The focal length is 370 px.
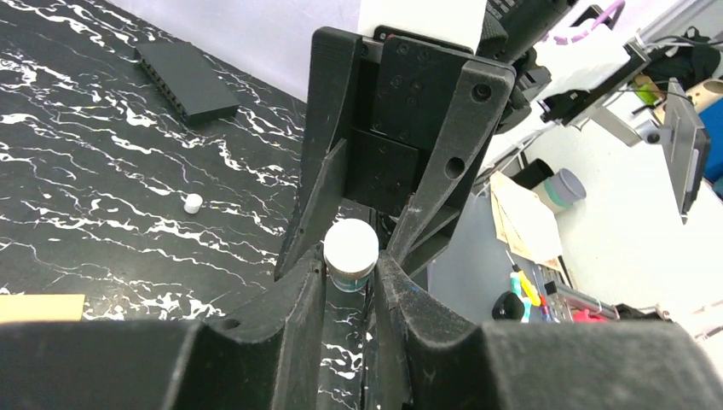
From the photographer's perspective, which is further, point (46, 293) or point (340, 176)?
point (46, 293)

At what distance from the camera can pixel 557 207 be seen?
251.4 centimetres

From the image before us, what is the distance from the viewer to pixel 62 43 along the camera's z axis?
0.557 meters

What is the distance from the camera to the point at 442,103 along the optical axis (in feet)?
0.561

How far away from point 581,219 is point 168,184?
8.689ft

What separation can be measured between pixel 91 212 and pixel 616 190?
2.776 m

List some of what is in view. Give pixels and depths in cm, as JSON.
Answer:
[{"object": "small white cap", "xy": [194, 202], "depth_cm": 51.1}, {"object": "flat black box", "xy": [187, 81], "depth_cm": 61.3}]

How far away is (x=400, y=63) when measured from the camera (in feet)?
0.554

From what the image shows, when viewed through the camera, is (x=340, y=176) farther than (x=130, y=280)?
No

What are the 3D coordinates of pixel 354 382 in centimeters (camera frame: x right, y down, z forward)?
(-0.1, 23.9, 50.7)

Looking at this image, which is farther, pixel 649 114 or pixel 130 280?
pixel 649 114

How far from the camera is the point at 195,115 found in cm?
58.9

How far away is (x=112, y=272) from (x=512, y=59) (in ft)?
1.505

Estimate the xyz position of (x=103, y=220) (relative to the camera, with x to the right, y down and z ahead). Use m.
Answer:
(-0.310, 0.015, 0.450)

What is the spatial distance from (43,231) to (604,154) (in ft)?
9.807

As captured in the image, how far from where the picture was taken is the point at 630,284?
2.080 meters

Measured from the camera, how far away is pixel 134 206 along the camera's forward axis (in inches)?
18.87

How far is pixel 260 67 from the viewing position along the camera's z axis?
0.758m
